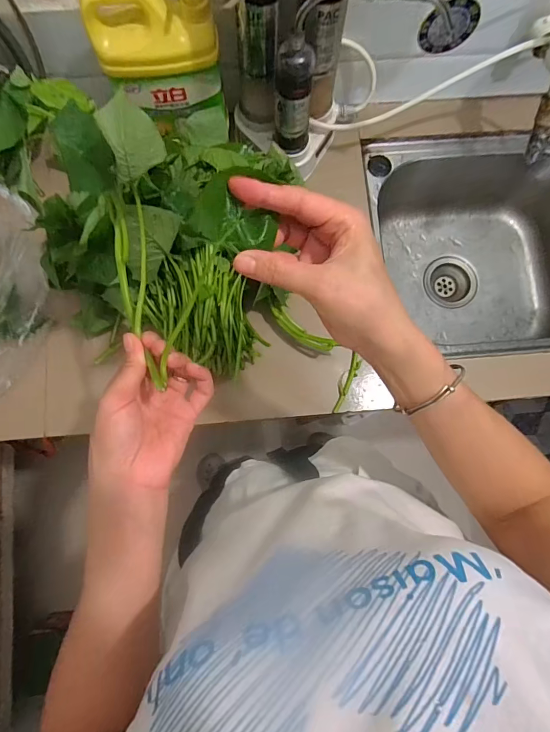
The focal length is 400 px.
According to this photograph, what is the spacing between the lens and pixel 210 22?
1.503 ft

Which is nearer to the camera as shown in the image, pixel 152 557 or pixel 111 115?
pixel 111 115

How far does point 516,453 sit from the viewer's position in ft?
1.037

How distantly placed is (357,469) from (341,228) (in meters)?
0.283

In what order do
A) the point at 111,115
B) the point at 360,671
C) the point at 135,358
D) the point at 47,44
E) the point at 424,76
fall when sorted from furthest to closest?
the point at 424,76
the point at 47,44
the point at 135,358
the point at 111,115
the point at 360,671

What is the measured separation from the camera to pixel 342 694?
0.572 ft

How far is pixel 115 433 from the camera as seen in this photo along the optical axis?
0.921 ft

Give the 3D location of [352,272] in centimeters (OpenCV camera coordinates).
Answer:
(5.0, -6.0, 25.6)

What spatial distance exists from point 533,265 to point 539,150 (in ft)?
1.004

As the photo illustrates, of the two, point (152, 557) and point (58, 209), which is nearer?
point (152, 557)

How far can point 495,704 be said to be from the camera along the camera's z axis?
15.9 cm

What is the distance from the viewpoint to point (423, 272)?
0.825 meters

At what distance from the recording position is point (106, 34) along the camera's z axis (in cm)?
45.2

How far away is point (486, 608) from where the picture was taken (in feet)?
0.606

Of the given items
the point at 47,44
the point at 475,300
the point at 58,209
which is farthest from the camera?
the point at 475,300

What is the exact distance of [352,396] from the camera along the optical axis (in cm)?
57.1

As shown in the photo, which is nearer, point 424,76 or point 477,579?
point 477,579

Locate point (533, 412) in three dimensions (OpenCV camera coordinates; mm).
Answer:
(930, 166, 1433)

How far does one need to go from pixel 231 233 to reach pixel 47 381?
0.441m

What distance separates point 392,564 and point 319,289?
0.543 ft

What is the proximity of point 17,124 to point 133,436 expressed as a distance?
0.763ft

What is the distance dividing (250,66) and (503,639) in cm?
60.9

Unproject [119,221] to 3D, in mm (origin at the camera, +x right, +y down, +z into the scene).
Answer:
(-123, -115, 316)
